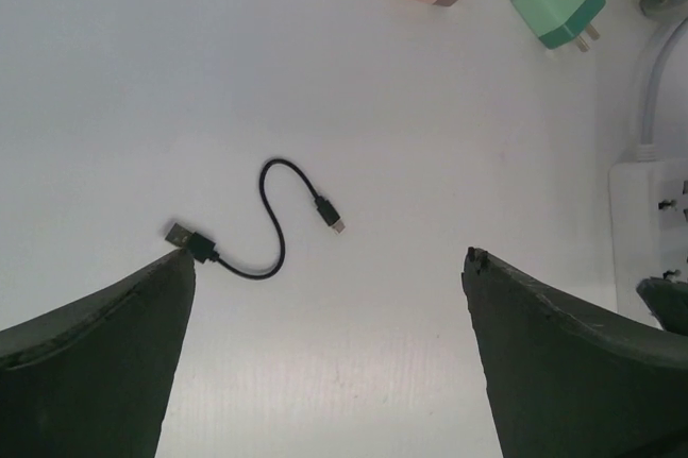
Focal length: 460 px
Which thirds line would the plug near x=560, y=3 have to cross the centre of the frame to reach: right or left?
Left
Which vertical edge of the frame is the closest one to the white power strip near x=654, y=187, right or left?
Right
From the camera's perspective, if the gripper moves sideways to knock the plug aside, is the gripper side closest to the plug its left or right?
Right
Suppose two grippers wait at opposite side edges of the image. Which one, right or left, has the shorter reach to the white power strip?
Right
